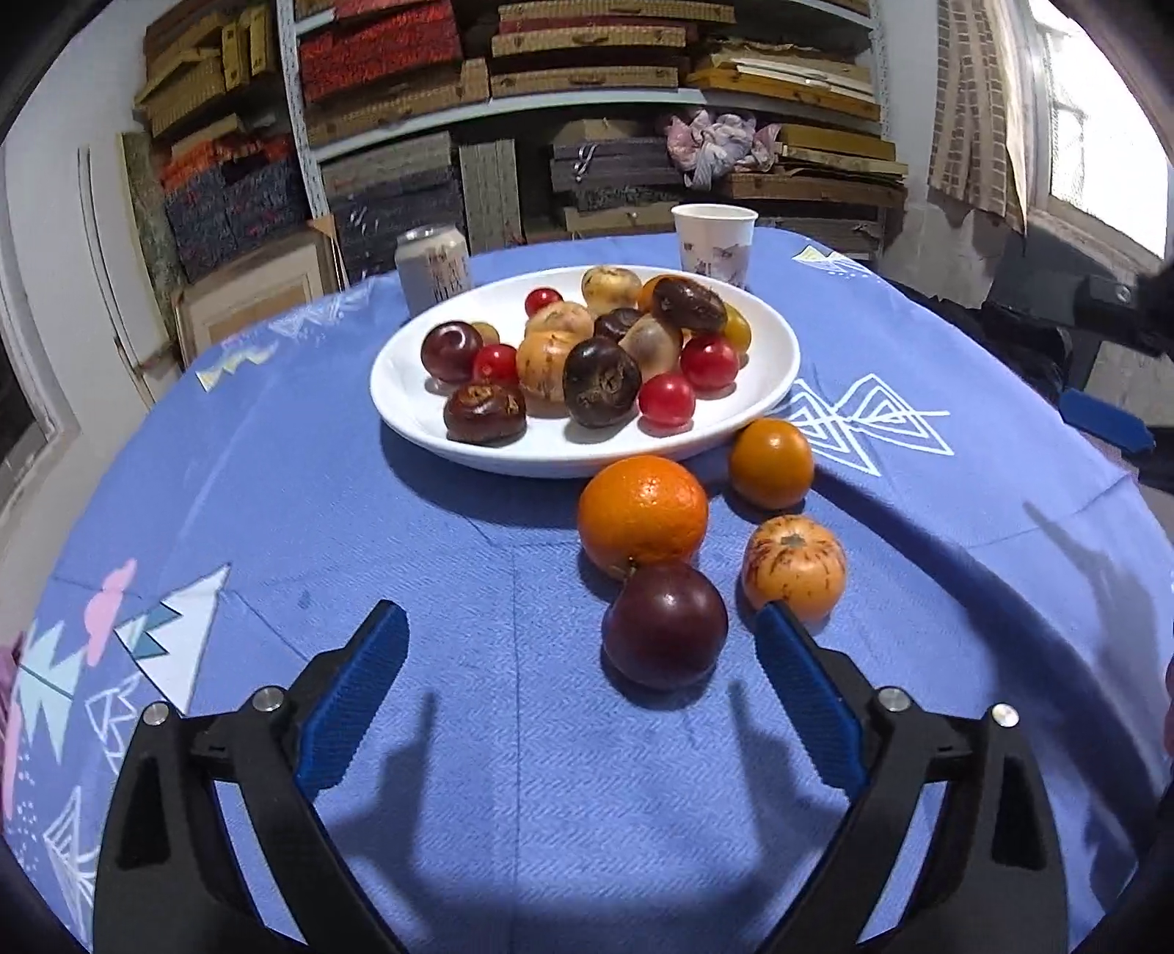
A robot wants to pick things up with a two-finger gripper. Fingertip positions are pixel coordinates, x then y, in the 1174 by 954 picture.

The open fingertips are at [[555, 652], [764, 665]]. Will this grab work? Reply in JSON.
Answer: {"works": true}

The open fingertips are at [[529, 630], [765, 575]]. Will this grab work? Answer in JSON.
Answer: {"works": true}

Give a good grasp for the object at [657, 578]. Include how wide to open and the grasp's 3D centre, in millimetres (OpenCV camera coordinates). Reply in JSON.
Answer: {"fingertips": [[569, 599], [737, 578]], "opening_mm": 59, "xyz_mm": [26, 37, 151]}

